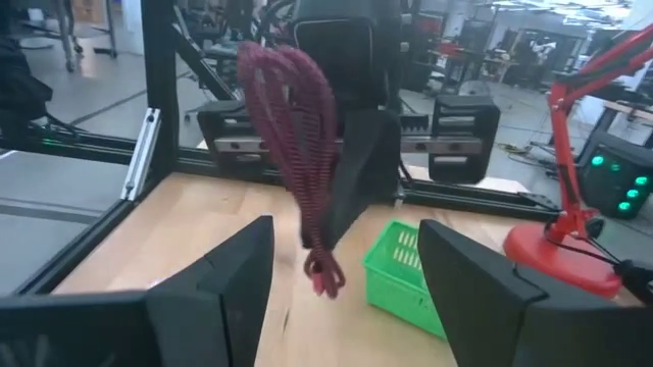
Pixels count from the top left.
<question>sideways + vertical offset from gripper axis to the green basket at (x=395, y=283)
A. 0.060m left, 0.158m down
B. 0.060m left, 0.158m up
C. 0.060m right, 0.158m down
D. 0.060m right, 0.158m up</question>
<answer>C</answer>
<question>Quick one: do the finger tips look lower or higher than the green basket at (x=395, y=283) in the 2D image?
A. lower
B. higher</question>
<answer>B</answer>
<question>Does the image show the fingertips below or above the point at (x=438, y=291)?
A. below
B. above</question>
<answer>B</answer>
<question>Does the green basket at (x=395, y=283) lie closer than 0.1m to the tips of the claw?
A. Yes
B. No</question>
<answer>B</answer>
